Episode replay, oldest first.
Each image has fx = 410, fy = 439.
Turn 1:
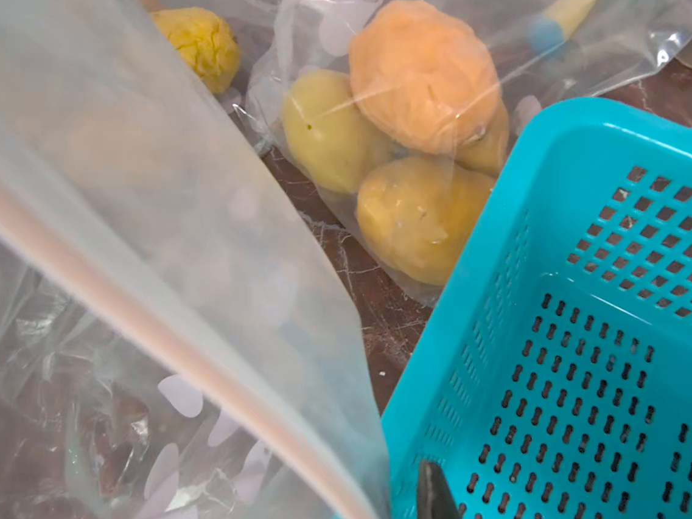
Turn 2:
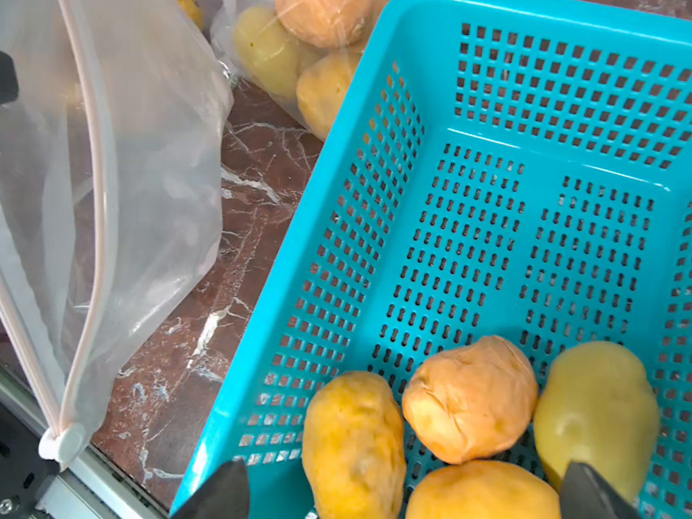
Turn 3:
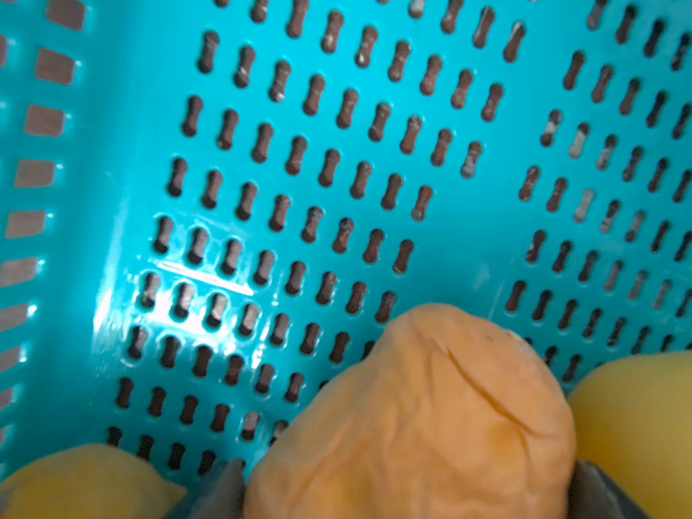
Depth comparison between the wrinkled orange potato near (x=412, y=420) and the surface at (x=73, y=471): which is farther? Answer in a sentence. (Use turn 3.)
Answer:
The surface at (x=73, y=471) is more distant.
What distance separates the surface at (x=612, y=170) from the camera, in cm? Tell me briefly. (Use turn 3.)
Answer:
Depth: 10.6 cm.
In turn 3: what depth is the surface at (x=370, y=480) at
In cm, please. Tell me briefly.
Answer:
Depth: 7.7 cm.
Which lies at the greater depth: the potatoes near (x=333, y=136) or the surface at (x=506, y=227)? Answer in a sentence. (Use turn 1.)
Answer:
It would be the potatoes near (x=333, y=136).
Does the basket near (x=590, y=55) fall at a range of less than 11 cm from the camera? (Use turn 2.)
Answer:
No
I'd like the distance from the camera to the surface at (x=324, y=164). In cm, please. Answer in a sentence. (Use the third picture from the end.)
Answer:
It's about 22.3 cm away.
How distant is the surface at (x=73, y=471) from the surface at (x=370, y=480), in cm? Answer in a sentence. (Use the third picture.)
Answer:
I'd say 7.1 cm.
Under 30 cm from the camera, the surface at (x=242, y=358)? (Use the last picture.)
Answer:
Yes
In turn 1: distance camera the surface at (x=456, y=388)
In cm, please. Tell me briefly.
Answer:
Depth: 17.0 cm.
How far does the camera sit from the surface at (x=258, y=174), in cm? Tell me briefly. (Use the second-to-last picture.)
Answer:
Maybe 38.3 cm.
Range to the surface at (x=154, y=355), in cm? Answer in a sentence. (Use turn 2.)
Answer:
It's roughly 36.3 cm from the lens.
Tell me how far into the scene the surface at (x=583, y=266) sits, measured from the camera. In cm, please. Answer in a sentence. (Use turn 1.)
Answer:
It's 22.3 cm away.
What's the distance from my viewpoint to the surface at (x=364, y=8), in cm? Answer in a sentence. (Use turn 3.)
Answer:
The depth is 10.1 cm.
